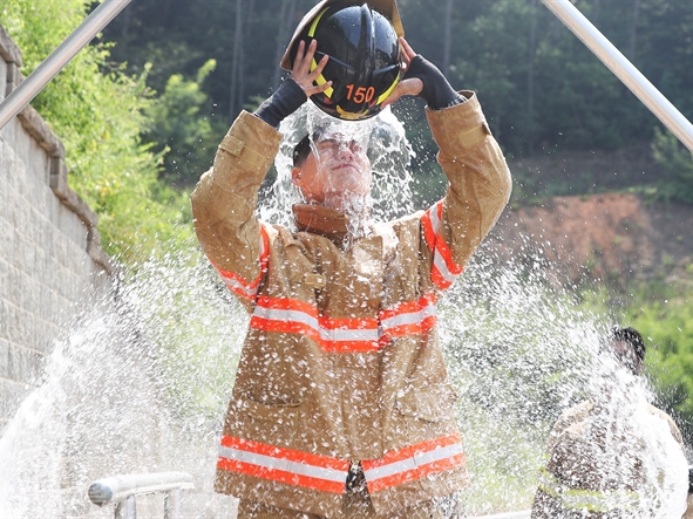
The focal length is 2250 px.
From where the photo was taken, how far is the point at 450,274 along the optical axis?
314 inches

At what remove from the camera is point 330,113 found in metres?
7.94

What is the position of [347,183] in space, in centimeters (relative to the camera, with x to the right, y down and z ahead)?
(0, -27, 807)

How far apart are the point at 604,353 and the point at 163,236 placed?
36.6 ft

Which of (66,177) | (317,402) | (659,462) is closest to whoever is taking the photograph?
(317,402)

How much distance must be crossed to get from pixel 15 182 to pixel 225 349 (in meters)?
1.80

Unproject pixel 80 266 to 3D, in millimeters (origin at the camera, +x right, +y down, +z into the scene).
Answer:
(-2230, 59, 18847)

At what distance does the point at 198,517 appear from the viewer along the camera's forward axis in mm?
15591

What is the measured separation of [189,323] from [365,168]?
703 centimetres

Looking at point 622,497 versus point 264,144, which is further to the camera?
point 622,497

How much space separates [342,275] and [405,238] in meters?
0.41

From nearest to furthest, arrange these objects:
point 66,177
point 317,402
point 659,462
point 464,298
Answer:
point 317,402 → point 659,462 → point 464,298 → point 66,177

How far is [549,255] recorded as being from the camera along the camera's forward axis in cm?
7180

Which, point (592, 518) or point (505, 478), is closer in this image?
point (592, 518)

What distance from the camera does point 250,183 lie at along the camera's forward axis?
294 inches

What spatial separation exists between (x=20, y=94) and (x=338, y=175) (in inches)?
48.5

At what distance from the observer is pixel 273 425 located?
7292mm

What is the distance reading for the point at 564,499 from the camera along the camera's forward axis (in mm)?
12516

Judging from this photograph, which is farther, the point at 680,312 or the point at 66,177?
the point at 680,312

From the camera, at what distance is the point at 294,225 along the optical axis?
8.36 metres

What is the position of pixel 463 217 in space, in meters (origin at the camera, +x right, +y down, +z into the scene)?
(0.41, -0.15, 7.89)

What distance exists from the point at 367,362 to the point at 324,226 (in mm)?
711

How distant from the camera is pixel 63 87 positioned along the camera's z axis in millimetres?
20104
